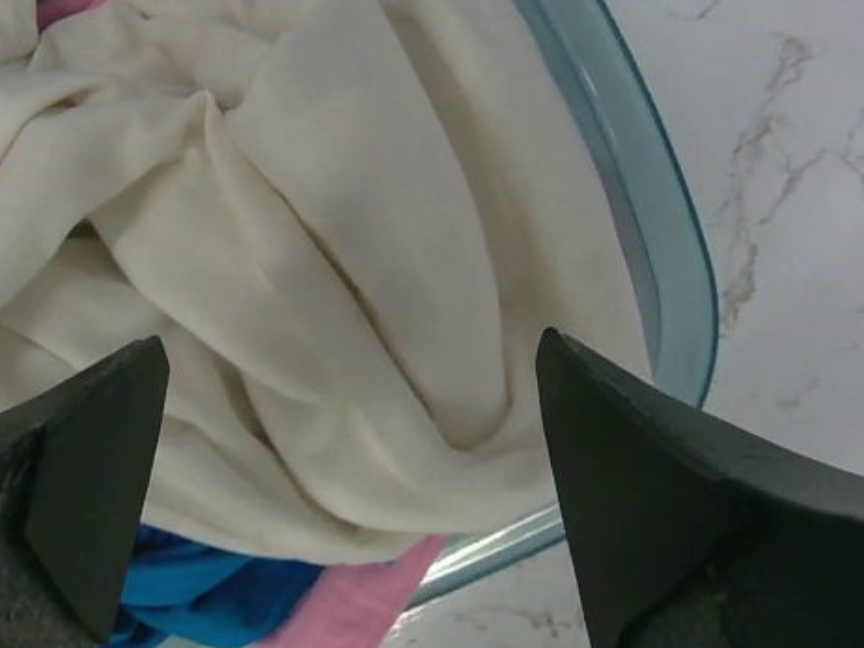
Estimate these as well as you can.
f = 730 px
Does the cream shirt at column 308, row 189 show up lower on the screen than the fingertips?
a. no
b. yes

a

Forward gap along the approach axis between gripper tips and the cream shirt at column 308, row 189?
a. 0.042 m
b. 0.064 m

a

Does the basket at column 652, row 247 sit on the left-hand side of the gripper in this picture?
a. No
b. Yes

a

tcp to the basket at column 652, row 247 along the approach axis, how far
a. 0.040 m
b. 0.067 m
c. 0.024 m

b

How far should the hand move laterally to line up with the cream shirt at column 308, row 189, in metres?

0.009 m to the left.

